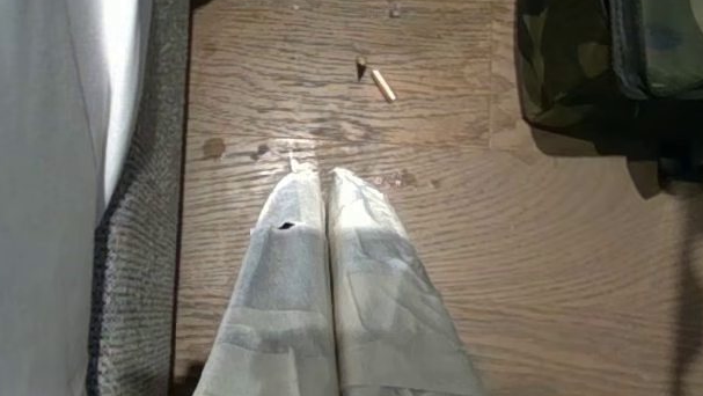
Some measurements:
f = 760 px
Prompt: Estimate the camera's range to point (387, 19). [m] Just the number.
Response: 0.686

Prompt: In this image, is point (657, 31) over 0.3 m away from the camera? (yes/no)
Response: Yes.

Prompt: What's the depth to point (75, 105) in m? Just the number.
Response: 0.239

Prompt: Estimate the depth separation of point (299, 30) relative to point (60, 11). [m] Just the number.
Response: 0.458

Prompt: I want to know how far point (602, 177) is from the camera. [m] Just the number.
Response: 0.687

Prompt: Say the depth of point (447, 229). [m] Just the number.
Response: 0.665

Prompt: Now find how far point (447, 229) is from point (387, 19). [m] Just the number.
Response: 0.195

